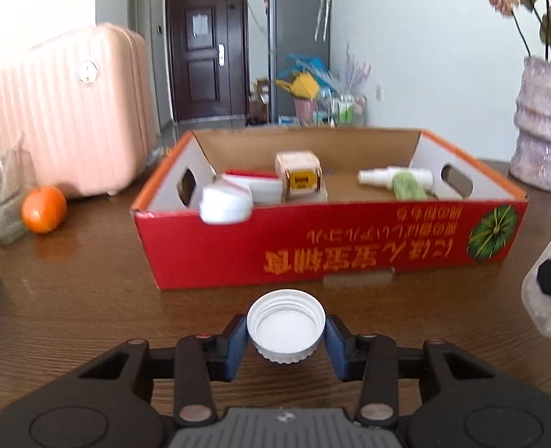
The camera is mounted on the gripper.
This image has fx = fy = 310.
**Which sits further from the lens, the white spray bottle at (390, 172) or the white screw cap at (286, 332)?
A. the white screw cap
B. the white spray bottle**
B

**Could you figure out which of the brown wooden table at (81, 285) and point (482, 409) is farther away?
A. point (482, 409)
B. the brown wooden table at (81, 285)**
B

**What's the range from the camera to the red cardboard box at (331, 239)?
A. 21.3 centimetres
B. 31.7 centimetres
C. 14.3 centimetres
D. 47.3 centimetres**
A

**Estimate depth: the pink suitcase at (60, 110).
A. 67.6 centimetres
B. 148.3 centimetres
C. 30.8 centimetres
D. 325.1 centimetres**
C

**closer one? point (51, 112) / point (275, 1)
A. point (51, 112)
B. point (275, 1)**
A

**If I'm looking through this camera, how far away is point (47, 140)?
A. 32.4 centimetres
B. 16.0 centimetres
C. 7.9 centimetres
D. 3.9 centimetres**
A

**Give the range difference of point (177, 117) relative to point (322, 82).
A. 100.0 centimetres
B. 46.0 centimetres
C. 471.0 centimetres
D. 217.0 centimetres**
D

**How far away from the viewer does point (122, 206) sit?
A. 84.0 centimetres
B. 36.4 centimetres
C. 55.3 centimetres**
B

